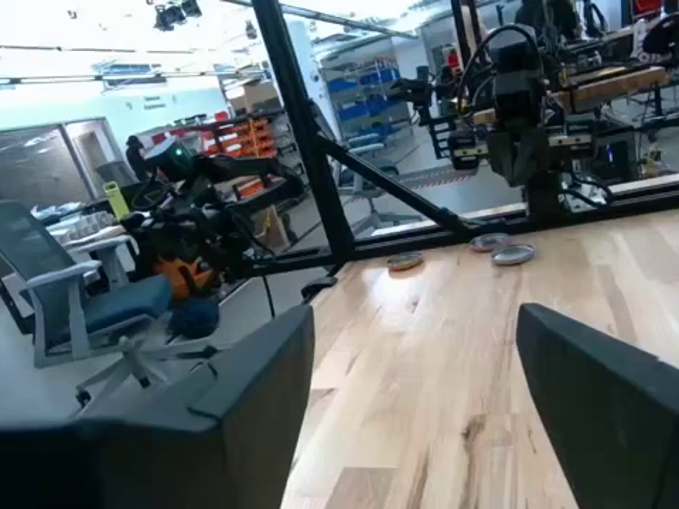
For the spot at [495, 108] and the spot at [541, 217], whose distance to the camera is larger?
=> spot at [541, 217]
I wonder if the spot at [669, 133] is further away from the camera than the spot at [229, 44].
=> No.
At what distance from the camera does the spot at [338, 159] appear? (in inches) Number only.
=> 31.1
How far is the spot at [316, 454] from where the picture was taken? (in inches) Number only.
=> 15.2
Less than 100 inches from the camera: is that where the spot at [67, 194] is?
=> No.
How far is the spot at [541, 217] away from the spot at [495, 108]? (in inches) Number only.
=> 8.8
